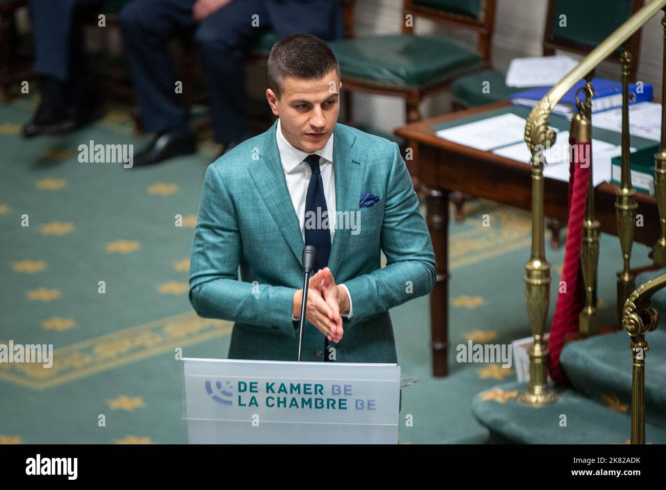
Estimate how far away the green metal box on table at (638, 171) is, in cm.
635.9
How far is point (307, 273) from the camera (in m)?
3.781
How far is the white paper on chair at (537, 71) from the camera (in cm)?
925.8
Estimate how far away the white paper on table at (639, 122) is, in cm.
730.5
